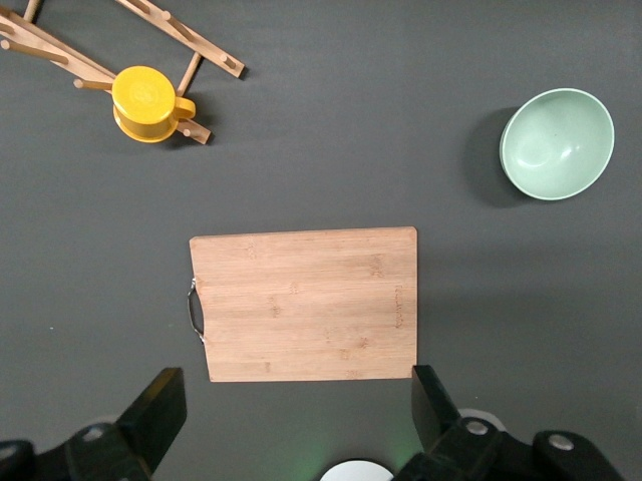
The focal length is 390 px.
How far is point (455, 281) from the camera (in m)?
0.580
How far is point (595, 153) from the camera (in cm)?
49.6
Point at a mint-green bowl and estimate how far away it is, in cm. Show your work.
Location: (556, 145)
Opposite edges: (525, 103), (590, 184)
Apparent size = √((590 − 525)² + (184 − 103)²) = 104 px
Real size ≈ 13.4 cm
Depth = focal length × real size ÷ apparent size = 390 × 13.4 ÷ 104 = 50.2 cm
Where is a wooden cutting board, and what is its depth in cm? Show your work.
Location: (315, 305)
Opposite edges: (203, 309), (417, 302)
Apparent size = √((417 − 203)² + (309 − 302)²) = 214 px
Real size ≈ 32.6 cm
Depth = focal length × real size ÷ apparent size = 390 × 32.6 ÷ 214 = 59.4 cm
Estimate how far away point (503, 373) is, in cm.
61.1
